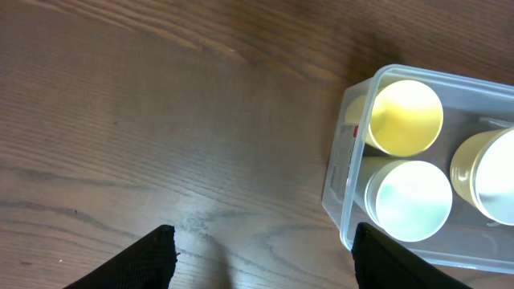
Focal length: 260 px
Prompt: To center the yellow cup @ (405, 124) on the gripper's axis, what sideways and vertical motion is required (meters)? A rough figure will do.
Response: 0.17 meters right, 0.04 meters down

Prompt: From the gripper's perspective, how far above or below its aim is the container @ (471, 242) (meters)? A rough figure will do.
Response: 0.22 meters down

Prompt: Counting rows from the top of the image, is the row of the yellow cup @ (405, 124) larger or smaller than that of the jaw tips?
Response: smaller

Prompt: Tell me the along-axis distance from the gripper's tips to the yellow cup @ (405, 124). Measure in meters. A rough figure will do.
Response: 0.21 meters

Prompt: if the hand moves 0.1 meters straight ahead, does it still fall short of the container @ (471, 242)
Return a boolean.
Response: true

